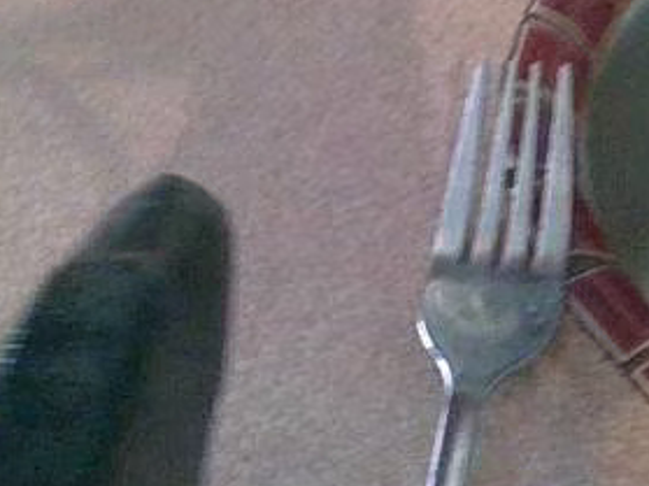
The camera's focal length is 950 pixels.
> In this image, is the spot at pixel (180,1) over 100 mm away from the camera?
Yes.
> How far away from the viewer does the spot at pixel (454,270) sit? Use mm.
162
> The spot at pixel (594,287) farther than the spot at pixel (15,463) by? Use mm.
96
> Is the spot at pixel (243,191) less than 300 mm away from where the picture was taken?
Yes.
